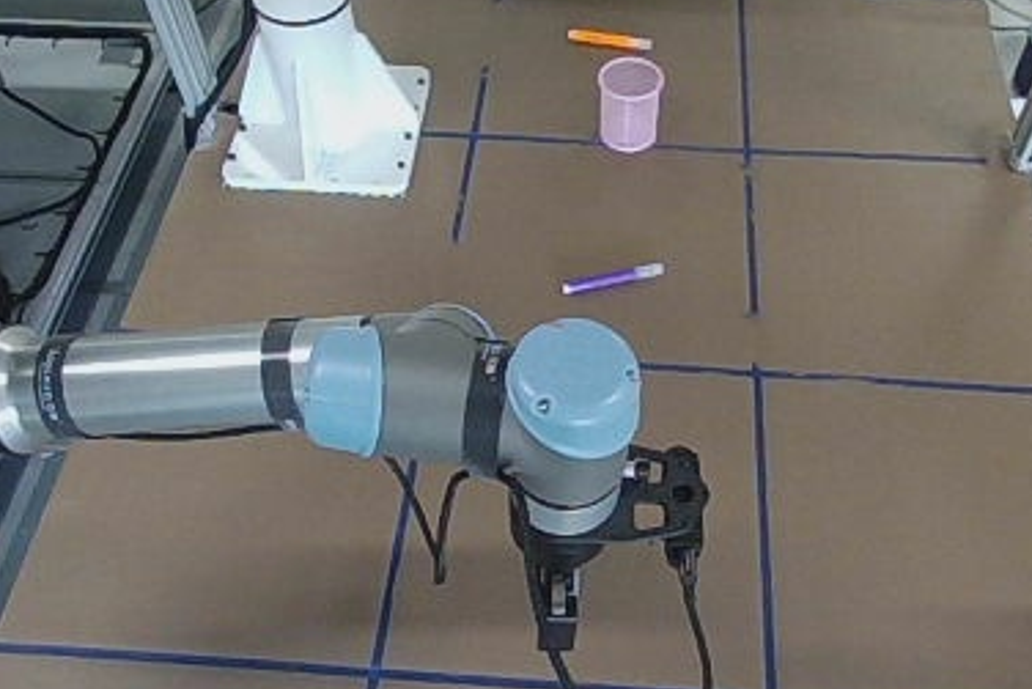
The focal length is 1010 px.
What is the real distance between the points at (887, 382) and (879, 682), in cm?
37.7
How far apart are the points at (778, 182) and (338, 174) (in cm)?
61.8
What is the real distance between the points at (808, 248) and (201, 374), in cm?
88.9
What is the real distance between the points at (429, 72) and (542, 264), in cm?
42.3
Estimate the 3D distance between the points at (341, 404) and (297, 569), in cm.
56.7
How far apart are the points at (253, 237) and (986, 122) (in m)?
1.070
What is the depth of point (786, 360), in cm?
125.4
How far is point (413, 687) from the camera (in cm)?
101.5
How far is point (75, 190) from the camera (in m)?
2.442
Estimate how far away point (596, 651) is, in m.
1.034
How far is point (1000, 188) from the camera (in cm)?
142.4
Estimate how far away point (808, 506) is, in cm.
113.9
